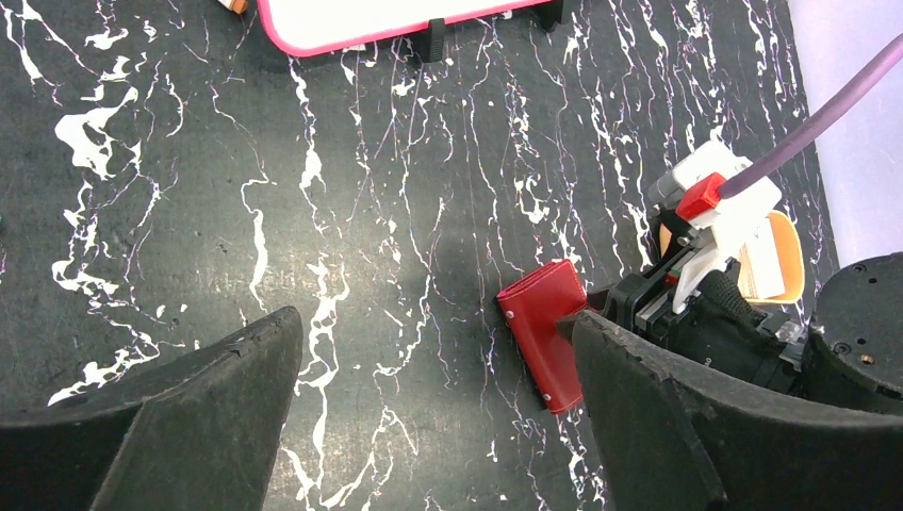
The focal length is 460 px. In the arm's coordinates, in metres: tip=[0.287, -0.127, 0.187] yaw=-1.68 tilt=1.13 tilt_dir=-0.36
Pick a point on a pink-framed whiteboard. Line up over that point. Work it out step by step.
Pink-framed whiteboard: at (311, 27)
Spot straight below the gripper: (313, 332)
Error right in the image ≈ -0.022 m
Error up in the image ≈ 0.191 m
Image right, in the arm's axes = (cos(yaw), sin(yaw)) = (cos(-1.68), sin(-1.68)) = (-0.109, -0.994)
Image up, in the arm's axes = (-sin(yaw), cos(yaw)) = (0.994, -0.109)
Move = error right * image right + error up * image up = -0.022 * (-0.109, -0.994) + 0.191 * (0.994, -0.109) = (0.192, 0.001) m
New position = tip + move = (0.287, -0.127) + (0.192, 0.001) = (0.479, -0.126) m
Length of the move = sqrt(0.192^2 + 0.001^2) = 0.192 m
Lined up to begin with (within 0.02 m)? 0.192 >= 0.02, so no
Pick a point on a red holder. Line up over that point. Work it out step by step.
Red holder: at (546, 297)
Spot straight below the gripper: (313, 332)
Error right in the image ≈ 0.172 m
Error up in the image ≈ 0.029 m
Image right, in the arm's axes = (cos(yaw), sin(yaw)) = (cos(-1.68), sin(-1.68)) = (-0.109, -0.994)
Image up, in the arm's axes = (-sin(yaw), cos(yaw)) = (0.994, -0.109)
Move = error right * image right + error up * image up = 0.172 * (-0.109, -0.994) + 0.029 * (0.994, -0.109) = (0.010, -0.174) m
New position = tip + move = (0.287, -0.127) + (0.010, -0.174) = (0.297, -0.301) m
Length of the move = sqrt(0.010^2 + (-0.174)^2) = 0.174 m
Lined up to begin with (within 0.02 m)? 0.174 >= 0.02, so no
